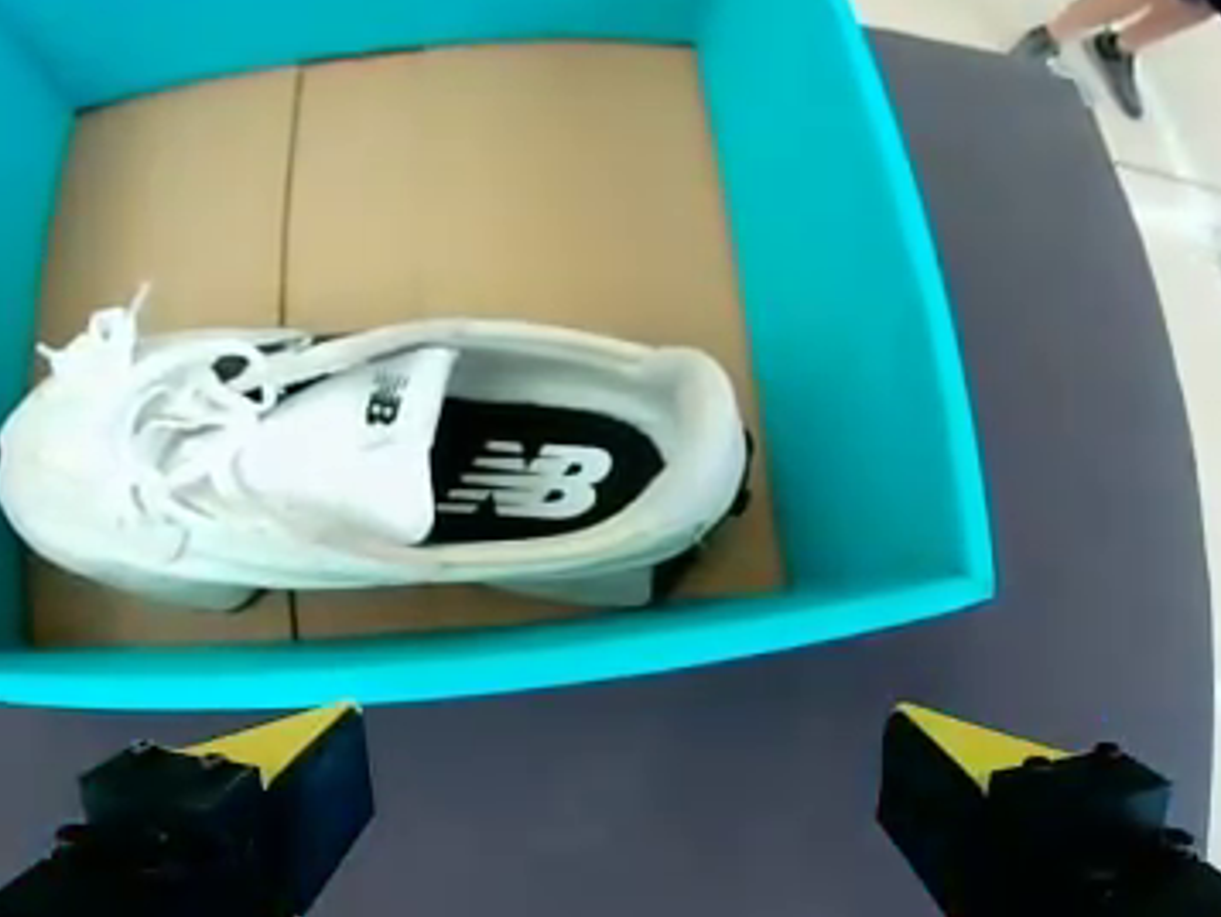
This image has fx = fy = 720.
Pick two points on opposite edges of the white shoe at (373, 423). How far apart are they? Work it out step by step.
Real size ≈ 7.2 cm
Edge pixels: (369, 588), (376, 331)
Size in the image = √((376 − 369)² + (588 − 331)²) = 257 px
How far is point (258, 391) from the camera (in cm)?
20.5
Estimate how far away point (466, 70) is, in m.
0.321
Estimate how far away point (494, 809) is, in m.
0.272
